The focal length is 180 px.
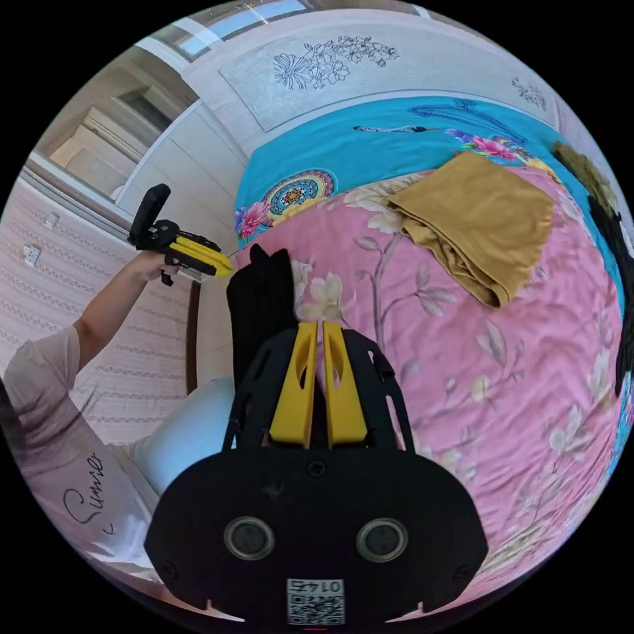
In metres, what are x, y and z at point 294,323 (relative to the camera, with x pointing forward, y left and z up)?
(0.278, 0.038, 0.003)

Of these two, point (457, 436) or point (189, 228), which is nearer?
point (457, 436)

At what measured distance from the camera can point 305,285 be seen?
0.285 meters

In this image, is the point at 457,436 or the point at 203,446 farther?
the point at 203,446

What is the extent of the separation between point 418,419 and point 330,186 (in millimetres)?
451

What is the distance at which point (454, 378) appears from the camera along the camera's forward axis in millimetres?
182

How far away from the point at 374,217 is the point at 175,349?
1489mm

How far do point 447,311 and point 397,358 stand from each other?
89mm

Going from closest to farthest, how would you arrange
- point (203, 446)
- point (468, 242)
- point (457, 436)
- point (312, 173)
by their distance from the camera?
point (457, 436), point (468, 242), point (203, 446), point (312, 173)

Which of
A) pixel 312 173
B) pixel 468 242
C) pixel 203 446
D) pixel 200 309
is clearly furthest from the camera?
pixel 200 309

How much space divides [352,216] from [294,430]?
319 millimetres

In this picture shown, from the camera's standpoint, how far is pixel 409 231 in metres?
0.227

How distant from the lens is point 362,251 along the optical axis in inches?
10.24

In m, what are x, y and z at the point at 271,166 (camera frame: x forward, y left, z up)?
(0.448, 0.150, 0.500)

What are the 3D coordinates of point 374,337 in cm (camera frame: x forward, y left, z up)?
(22.8, -7.0, -1.5)

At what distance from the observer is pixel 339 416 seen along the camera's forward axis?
0.065m

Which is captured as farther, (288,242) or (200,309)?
(200,309)

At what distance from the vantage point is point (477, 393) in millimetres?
166

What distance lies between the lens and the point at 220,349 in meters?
1.172

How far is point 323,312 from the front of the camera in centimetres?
26.4

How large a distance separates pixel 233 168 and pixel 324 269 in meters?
0.938

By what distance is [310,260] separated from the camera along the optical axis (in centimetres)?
29.1

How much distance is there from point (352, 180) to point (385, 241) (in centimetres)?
19.6
